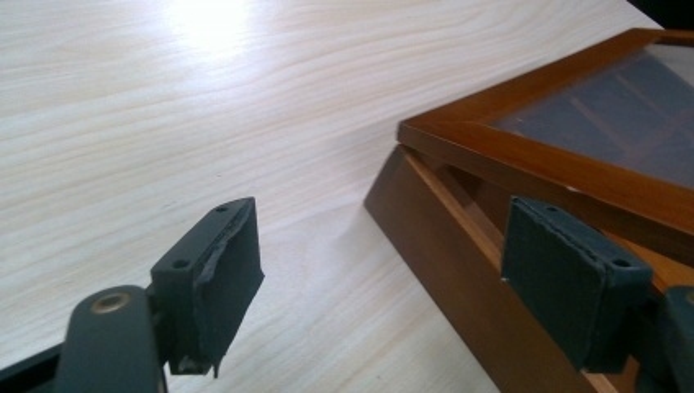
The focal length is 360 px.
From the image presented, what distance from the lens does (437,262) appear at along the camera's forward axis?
16.6 cm

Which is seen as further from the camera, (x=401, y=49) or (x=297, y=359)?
(x=401, y=49)

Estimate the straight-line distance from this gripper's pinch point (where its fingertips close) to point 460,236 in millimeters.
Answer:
51

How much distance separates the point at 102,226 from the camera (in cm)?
15.7

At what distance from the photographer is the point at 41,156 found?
0.166 metres

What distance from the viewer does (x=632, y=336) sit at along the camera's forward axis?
65 millimetres

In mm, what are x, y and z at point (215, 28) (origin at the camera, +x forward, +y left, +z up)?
(241, 90, 115)

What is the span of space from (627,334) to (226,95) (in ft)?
0.696

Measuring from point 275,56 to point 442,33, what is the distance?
6.20 inches

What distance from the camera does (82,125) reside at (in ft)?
0.589

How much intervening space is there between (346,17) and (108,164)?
0.684 feet

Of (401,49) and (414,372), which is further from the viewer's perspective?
(401,49)

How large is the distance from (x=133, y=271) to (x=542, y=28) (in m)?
0.421

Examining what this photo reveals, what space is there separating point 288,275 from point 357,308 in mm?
36

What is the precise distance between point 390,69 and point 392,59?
0.012 metres

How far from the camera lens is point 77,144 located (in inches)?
6.84

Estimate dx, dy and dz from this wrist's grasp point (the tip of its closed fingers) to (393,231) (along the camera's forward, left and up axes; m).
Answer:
(0.070, -0.014, -0.011)

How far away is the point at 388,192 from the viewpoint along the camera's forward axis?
176mm

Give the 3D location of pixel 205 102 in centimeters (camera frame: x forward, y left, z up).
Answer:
(20.7, 8.3, 5.5)

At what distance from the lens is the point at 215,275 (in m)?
0.069

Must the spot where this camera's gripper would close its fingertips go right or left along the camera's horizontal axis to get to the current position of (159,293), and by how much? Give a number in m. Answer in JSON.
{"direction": "left", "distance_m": 0.043}

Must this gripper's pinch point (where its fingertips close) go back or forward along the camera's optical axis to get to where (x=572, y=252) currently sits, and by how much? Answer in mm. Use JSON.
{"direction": "back", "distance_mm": 41}

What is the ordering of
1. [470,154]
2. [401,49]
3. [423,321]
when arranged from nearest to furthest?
[470,154] → [423,321] → [401,49]

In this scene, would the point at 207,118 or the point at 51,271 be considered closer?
the point at 51,271

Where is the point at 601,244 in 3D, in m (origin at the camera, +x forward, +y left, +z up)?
(0.071, -0.051, -0.010)

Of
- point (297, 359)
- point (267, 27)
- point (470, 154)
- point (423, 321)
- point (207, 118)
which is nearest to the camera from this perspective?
point (470, 154)

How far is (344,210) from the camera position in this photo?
0.193 metres
